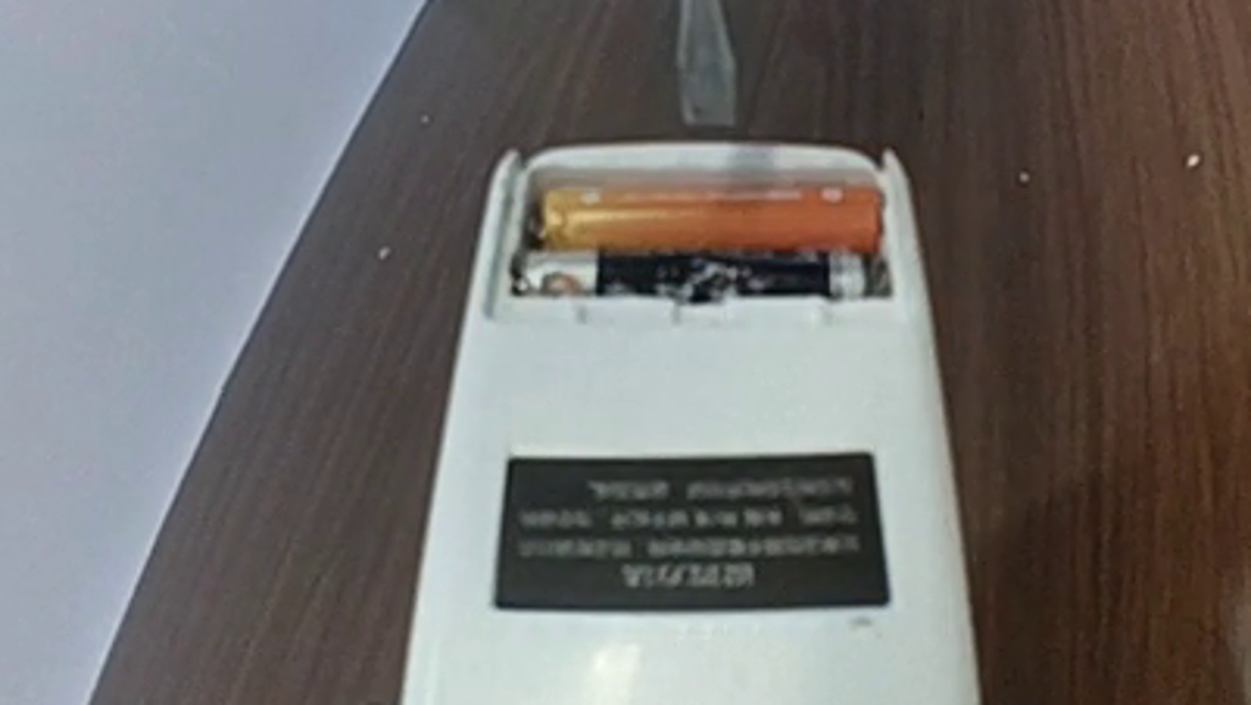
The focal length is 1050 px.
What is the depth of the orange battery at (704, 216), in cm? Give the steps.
True size ≈ 4.3 cm
Endpoints: (541, 215), (881, 219)
Size in pixels = √((881 − 541)² + (219 − 215)²) = 340 px
Depth = focal length × true size / size in pixels = 1050 × 4.3 / 340 = 13.3 cm
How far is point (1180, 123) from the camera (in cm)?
20.5
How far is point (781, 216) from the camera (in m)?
0.131
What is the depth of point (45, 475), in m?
0.524
